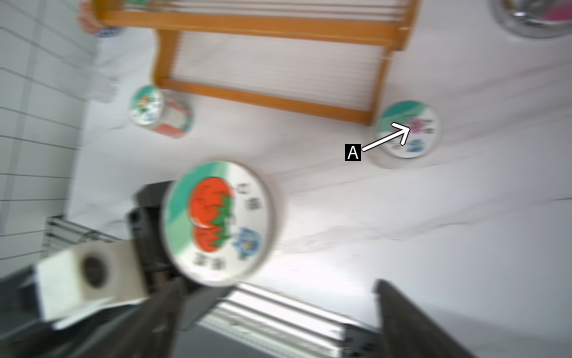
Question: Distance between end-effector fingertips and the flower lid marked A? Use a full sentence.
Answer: Measured from the fingertips, the flower lid marked A is 11.0 inches away.

